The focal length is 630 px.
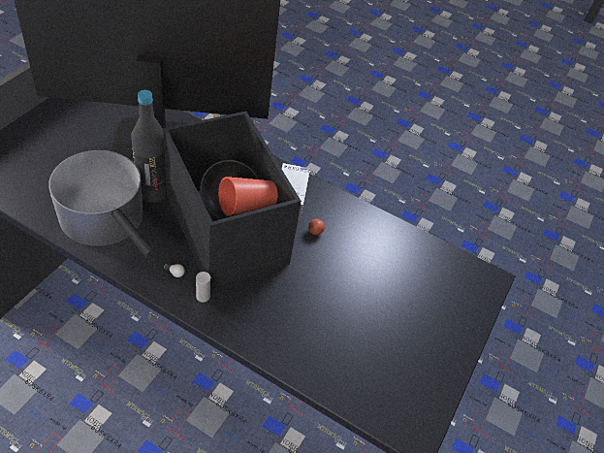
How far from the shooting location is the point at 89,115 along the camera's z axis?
1.703 metres

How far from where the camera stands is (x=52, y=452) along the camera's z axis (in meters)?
1.756

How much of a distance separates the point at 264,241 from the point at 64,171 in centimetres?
50.7

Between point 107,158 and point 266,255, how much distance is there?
0.455 metres

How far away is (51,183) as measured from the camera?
54.87 inches

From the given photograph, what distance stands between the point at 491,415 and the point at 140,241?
1314 millimetres

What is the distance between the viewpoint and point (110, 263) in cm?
139.9

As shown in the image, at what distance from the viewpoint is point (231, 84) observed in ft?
4.964

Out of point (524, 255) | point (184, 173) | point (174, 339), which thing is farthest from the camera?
point (524, 255)

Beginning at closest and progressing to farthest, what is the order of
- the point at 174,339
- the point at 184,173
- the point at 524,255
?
the point at 184,173 < the point at 174,339 < the point at 524,255

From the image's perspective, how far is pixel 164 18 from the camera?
4.524 feet

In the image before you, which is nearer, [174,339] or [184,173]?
[184,173]

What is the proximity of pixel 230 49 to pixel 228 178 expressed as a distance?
0.328 meters

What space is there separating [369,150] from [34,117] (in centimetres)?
148.3

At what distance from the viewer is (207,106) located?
61.54 inches

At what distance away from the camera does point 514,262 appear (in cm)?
243.4

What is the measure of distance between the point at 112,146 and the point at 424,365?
3.117ft

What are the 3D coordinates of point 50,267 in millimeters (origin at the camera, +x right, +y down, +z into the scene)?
(-859, 139, 2120)

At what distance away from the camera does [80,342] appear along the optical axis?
1.985m

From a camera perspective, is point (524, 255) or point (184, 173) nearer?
point (184, 173)

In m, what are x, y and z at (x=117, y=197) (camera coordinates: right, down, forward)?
(-0.451, -0.071, 1.521)

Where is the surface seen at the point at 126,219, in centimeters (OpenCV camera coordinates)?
(-37.6, -1.4, 132.9)
